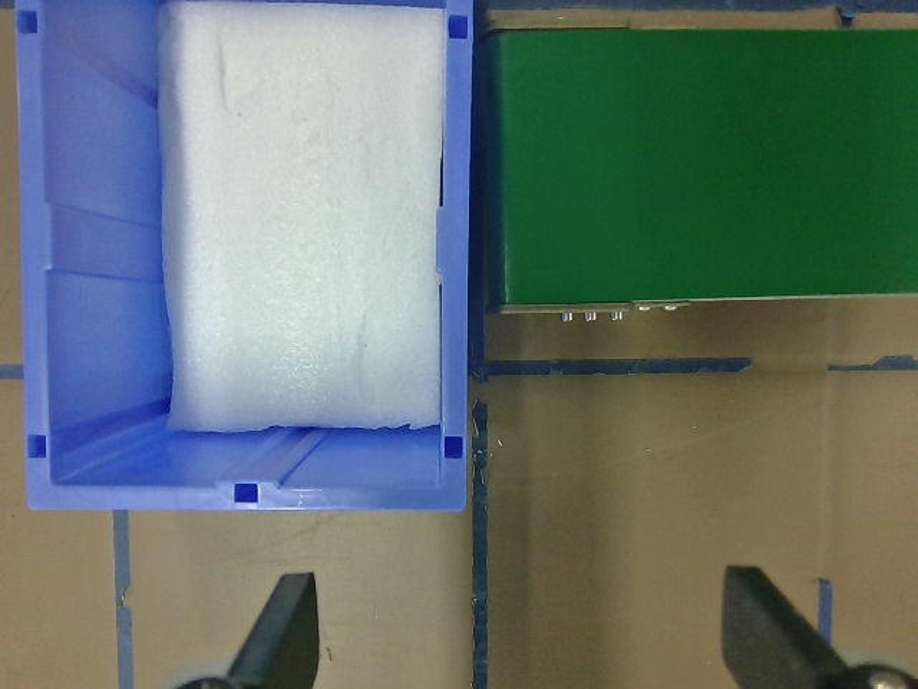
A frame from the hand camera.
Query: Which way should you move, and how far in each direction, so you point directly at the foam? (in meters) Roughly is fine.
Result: left by 0.11; up by 0.17
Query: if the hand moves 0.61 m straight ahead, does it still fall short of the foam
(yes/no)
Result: No.
